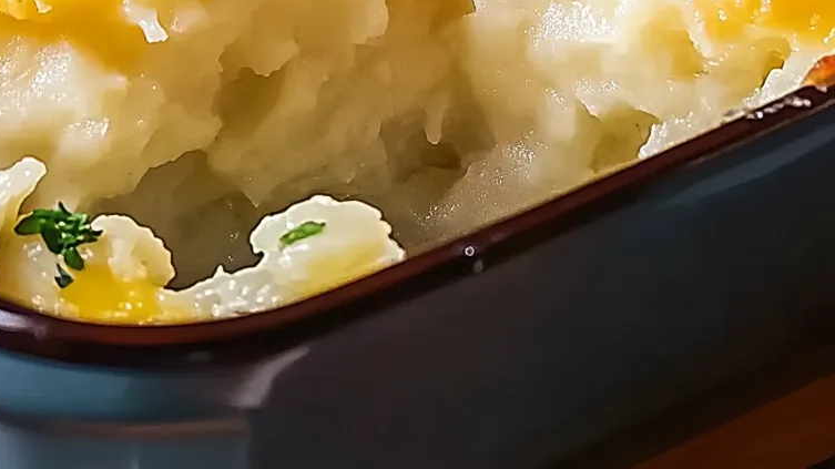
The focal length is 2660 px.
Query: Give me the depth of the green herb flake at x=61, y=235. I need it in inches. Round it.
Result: Somewhere near 17 in.
